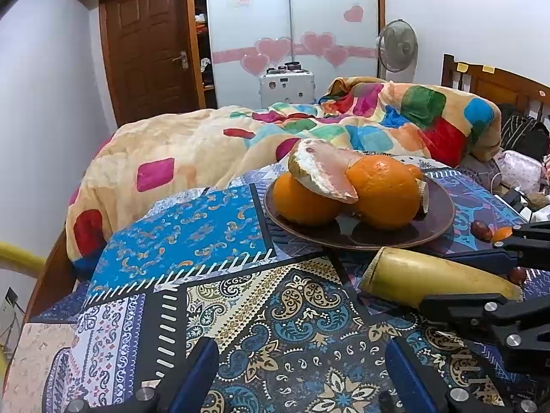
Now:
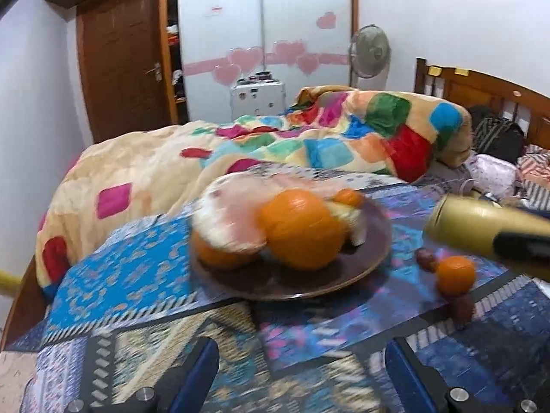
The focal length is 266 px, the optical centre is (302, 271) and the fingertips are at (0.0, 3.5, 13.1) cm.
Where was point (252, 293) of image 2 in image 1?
[342, 246]
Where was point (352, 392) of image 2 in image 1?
[441, 334]
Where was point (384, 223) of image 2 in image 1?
[444, 196]
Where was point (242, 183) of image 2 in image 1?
[324, 147]
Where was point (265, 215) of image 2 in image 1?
[352, 176]
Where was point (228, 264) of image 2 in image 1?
[315, 218]
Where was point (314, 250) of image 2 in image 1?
[396, 209]
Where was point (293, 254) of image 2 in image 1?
[376, 213]
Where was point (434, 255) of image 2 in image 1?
[488, 227]
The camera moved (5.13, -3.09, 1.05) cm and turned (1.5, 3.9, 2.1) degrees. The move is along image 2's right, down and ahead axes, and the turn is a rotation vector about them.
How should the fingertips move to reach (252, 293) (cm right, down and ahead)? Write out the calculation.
Match in image 1: (342, 246)
Lens distortion: small
Without the rotation = (342, 246) rotated by (-1.5, -3.9, -2.1) degrees = (323, 252)
Parallax in x = 323 - 252 = 71 px
Pixels from centre = 323 - 302 = 21 px
Depth = (focal length * move right - pixels from centre * move ahead) / parallax = (266 * 5.13 - 21 * 1.05) / 71 = (1364.58 - 22.05) / 71 = 1342.53 / 71 = 18.9 cm
Right of the camera ≈ -3.7 cm
Down from the camera ≈ 1.6 cm
From the fingertips = (right, down, depth) - fingertips = (-3.7, 1.6, 18.9) - (0.0, 3.5, 13.1) = (-3.7, -1.9, 5.8) cm
Would the fingertips close on that exact spot? no
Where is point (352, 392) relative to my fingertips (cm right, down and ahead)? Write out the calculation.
Match in image 1: (441, 334)
Lens distortion: too large to triangulate
Estimated depth ≈ 14.8 cm
Right of the camera ≈ 3.0 cm
Down from the camera ≈ 7.3 cm
From the fingertips = (right, down, depth) - fingertips = (3.0, 7.3, 14.8) - (0.0, 3.5, 13.1) = (3.0, 3.8, 1.7) cm
Would the fingertips close on that exact spot? no
